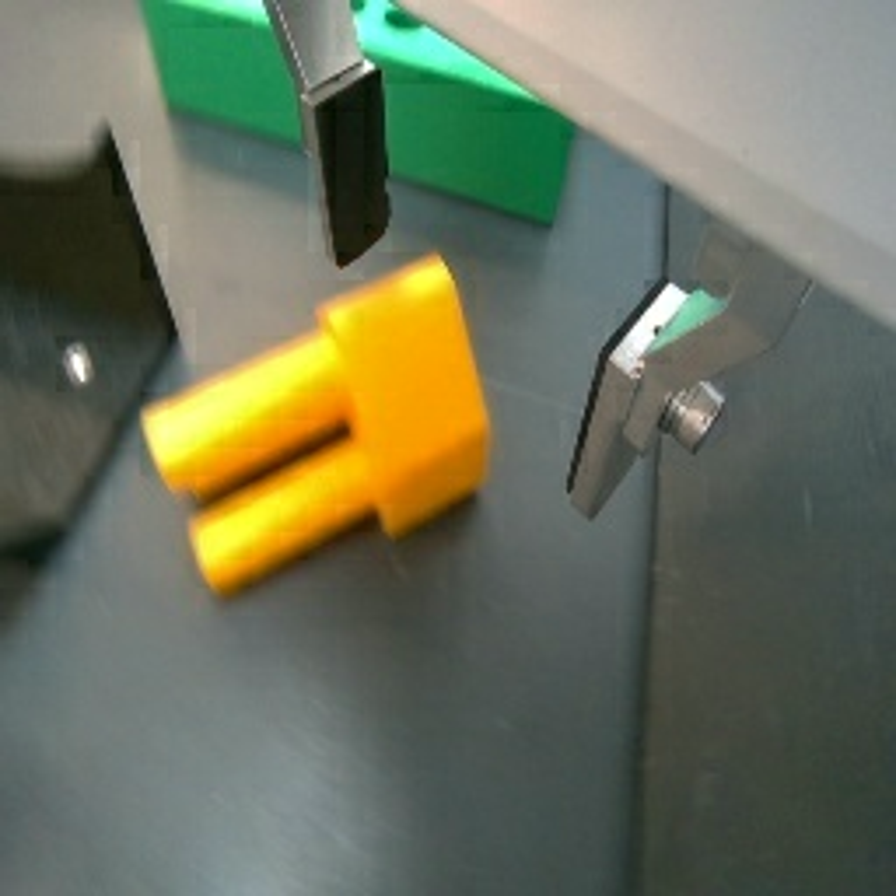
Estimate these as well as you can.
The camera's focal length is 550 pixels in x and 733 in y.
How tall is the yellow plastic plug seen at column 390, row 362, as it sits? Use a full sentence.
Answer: As it sits, the yellow plastic plug seen at column 390, row 362 is 6.2 centimeters tall.
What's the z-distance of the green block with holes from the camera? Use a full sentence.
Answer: Measured from the camera, the green block with holes is 27.0 centimeters away.
